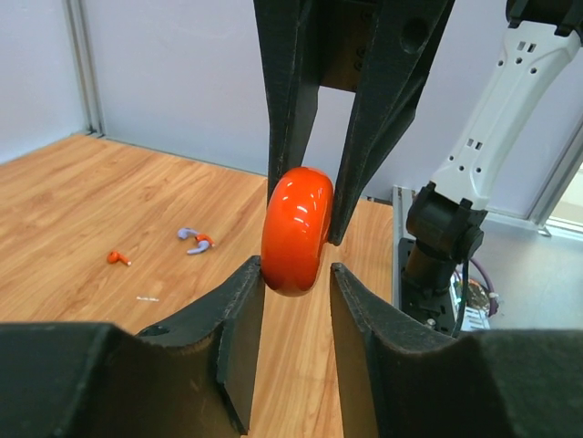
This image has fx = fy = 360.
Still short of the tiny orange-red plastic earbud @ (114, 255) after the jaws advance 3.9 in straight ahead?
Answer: yep
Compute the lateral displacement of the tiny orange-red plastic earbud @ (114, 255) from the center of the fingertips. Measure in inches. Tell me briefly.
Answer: I'd say 9.7 in to the left.
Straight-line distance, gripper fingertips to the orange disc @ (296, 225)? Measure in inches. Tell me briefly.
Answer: About 1.5 in.
